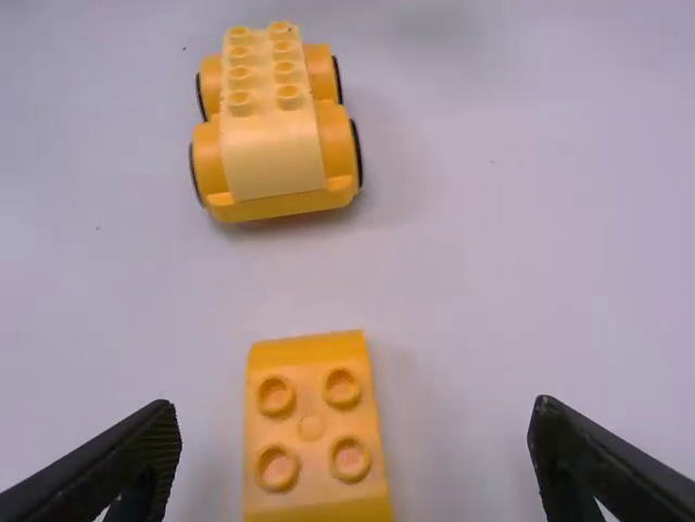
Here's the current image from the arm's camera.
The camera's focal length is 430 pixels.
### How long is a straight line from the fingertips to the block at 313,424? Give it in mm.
9 mm

